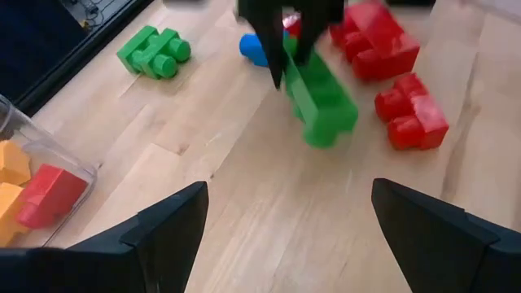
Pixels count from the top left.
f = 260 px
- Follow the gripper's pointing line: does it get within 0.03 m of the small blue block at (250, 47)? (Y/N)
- N
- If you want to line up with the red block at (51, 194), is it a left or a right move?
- left
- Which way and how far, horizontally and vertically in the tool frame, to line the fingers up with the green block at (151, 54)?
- 15.4 cm to the left and 5.5 cm up
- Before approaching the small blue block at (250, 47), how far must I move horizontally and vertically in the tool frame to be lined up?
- 2.6 cm to the left and 6.2 cm up
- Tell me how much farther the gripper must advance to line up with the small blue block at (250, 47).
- 23.6 cm
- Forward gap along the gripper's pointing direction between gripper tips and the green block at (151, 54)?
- 26.0 cm
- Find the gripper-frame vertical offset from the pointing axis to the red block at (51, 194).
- 7.1 cm down
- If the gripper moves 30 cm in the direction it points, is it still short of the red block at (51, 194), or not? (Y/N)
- N
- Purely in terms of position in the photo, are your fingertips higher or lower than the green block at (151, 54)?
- lower
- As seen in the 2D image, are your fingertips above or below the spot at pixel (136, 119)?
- below
